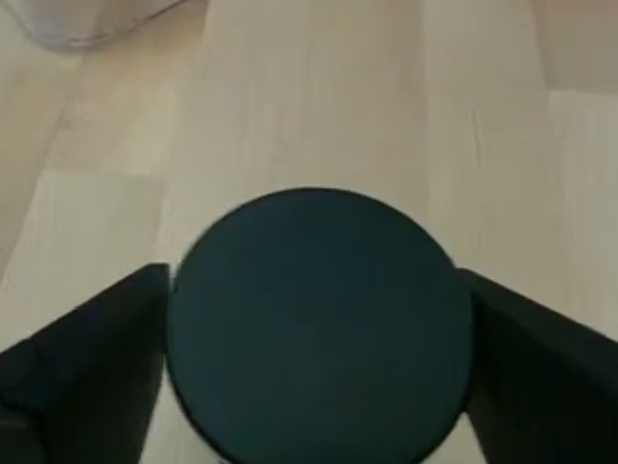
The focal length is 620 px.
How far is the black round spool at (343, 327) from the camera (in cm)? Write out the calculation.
Real size ≈ 4.5 cm
Endpoints: (195, 427), (448, 258)
Apparent size = sqrt((448 - 195)^2 + (427 - 258)^2) = 304 px
Distance from the camera = focal length * real size / apparent size = 620 * 4.5 / 304 = 9.2 cm
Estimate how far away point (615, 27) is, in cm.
25.8
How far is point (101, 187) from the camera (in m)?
0.22
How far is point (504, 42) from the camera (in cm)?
25.5
